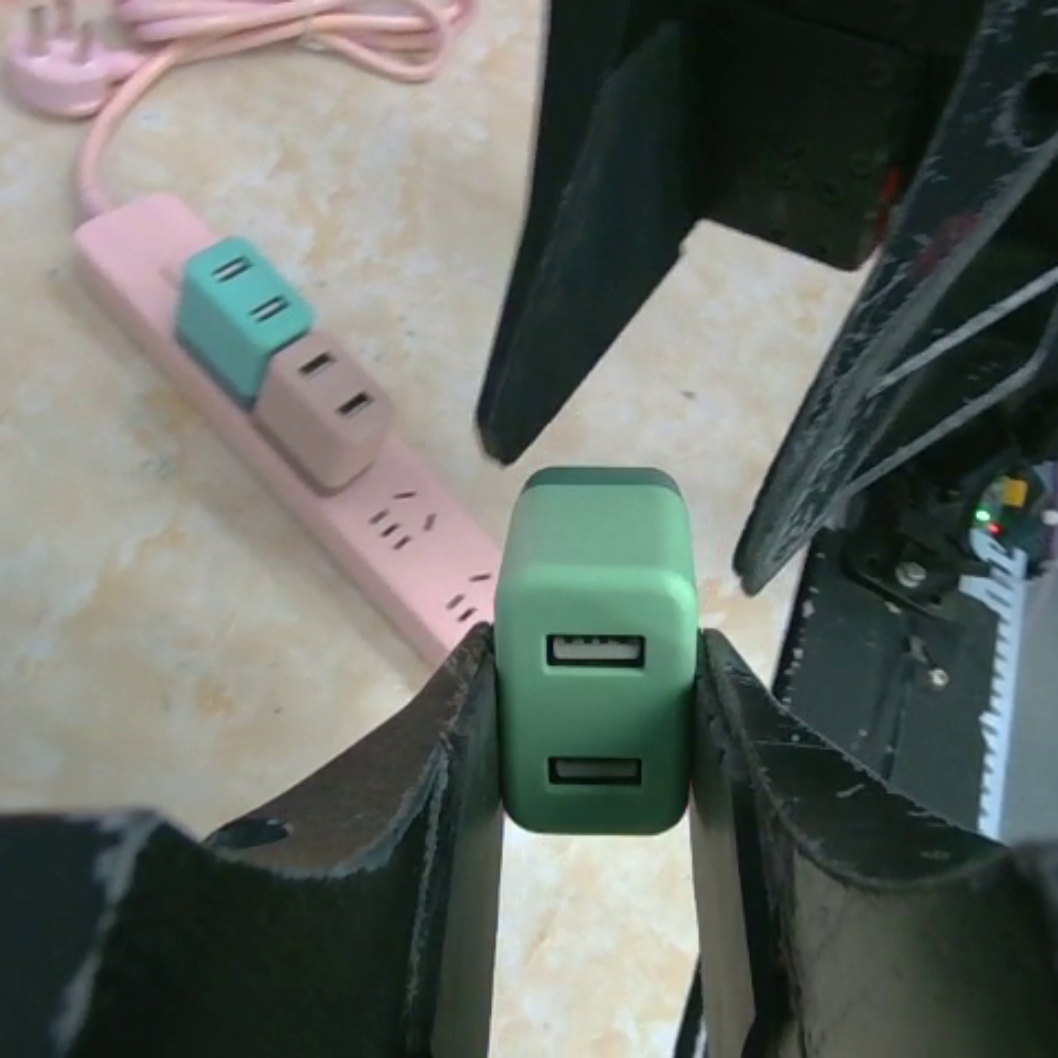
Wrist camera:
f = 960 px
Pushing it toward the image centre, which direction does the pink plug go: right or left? right
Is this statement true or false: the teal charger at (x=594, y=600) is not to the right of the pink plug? false
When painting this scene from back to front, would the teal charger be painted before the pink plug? no
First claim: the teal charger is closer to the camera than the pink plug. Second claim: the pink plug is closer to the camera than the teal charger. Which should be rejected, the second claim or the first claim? the second claim
